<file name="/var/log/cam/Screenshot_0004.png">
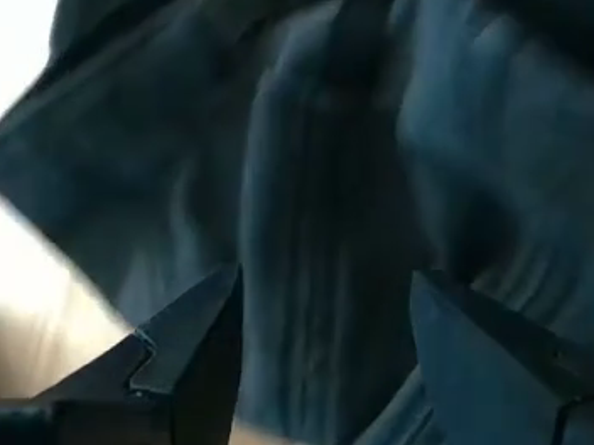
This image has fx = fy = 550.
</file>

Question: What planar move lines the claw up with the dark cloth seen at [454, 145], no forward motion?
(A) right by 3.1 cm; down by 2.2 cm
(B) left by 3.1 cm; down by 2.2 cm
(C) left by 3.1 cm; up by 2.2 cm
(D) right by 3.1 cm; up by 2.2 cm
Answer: D

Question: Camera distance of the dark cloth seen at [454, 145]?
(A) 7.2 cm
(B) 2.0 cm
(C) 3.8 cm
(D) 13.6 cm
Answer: D

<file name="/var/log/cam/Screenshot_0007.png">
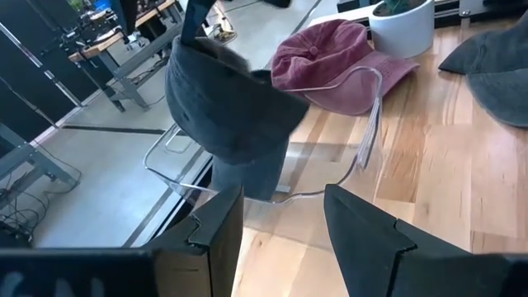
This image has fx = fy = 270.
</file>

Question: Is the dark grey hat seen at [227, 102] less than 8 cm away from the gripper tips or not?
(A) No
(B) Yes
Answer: A

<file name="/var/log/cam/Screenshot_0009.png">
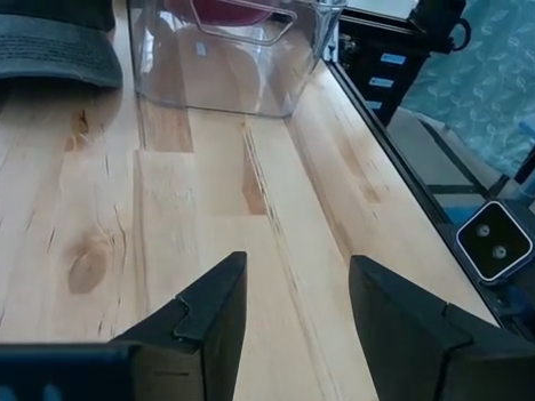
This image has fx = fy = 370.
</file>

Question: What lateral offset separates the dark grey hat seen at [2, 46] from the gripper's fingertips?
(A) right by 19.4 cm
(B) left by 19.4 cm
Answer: B

